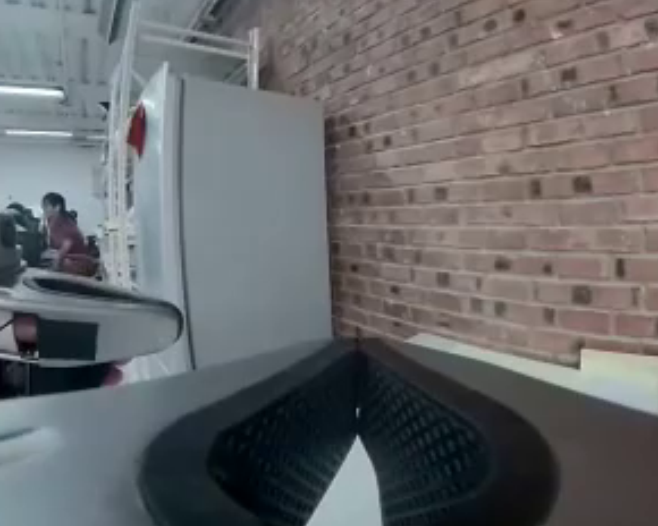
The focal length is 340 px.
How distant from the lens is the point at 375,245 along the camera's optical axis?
3.614 ft

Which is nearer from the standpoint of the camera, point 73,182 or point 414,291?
point 414,291

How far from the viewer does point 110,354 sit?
0.542 ft

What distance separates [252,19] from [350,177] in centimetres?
126.7

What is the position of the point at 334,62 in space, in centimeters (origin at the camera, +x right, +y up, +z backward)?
(1.0, 73.4, -112.0)

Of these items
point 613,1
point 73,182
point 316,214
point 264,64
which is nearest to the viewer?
point 613,1

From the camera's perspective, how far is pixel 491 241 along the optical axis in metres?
0.78

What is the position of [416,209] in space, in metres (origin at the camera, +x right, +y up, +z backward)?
(0.248, 0.147, -0.947)

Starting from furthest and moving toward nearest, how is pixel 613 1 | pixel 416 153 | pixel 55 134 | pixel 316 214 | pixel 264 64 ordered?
pixel 55 134
pixel 264 64
pixel 316 214
pixel 416 153
pixel 613 1

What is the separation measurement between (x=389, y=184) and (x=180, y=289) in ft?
2.17

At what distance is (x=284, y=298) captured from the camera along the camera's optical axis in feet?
3.59

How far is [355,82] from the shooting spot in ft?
3.45

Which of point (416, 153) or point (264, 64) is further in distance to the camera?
point (264, 64)

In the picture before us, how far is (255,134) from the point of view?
96.4 cm

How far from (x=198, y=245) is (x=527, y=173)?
839 mm

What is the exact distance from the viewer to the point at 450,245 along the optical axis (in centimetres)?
88.0

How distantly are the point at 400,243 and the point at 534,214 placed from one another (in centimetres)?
41.6

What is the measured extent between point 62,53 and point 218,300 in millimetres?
3958

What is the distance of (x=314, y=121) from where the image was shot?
1099mm

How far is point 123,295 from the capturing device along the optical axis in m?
0.18

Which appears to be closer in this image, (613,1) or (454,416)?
(454,416)

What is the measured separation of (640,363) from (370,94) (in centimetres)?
101.8

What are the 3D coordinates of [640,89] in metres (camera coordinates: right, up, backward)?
(0.598, 0.301, -0.443)
